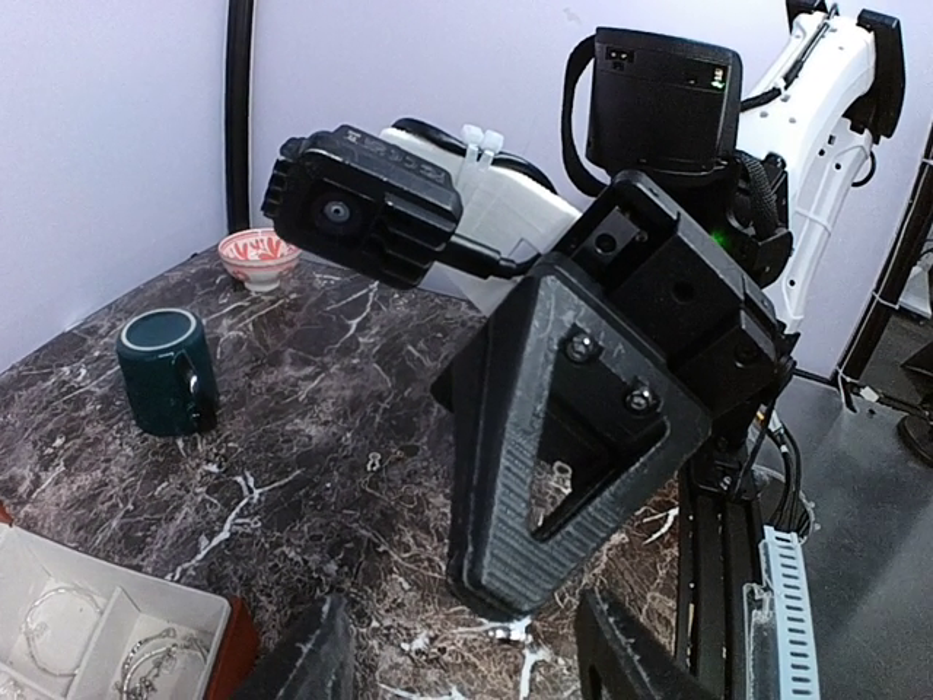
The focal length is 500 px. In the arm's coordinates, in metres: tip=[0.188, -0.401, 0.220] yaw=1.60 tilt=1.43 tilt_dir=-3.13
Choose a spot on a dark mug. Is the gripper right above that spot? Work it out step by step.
Dark mug: pixel (164, 353)
Spot straight below the gripper: (465, 617)
Offset right in the image ~ -0.224 m
Offset up in the image ~ 0.250 m
Image right, in the arm's axes = (cos(yaw), sin(yaw)) = (cos(1.60), sin(1.60)) = (-0.029, 1.000)
Image up, in the arm's axes = (-sin(yaw), cos(yaw)) = (-1.000, -0.029)
Move = offset right * image right + offset up * image up = -0.224 * (-0.029, 1.000) + 0.250 * (-1.000, -0.029) = (-0.244, -0.231) m
New position = tip + move = (0.188, -0.401) + (-0.244, -0.231) = (-0.056, -0.632) m
Length of the move = sqrt((-0.244)**2 + (-0.231)**2) = 0.336 m
Lined up (within 0.02 m)? 0.336 >= 0.02, so no
